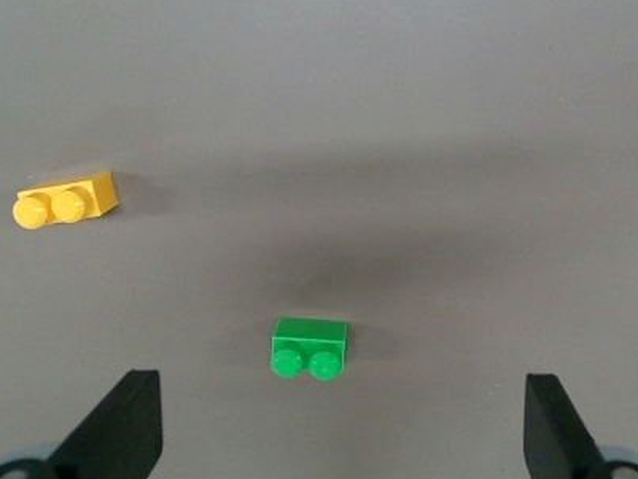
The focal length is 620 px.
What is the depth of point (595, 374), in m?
0.584
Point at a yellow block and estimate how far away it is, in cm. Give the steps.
Position in the image: (85, 198)
Opposite edges: (60, 183), (68, 222)
Span in the image = sqrt((68 - 60)^2 + (222 - 183)^2) = 40 px
Real span ≈ 3.2 cm
Distance from the camera = focal length * real span / span in the image = 620 * 3.2 / 40 = 49.6 cm
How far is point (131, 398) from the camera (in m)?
0.133
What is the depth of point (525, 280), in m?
0.562
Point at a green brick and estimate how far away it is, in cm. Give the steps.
Position in the image: (304, 344)
Opposite edges: (273, 346), (344, 352)
Span in the image = sqrt((344 - 273)^2 + (352 - 346)^2) = 71 px
Real span ≈ 6.1 cm
Distance from the camera = focal length * real span / span in the image = 620 * 6.1 / 71 = 53.3 cm
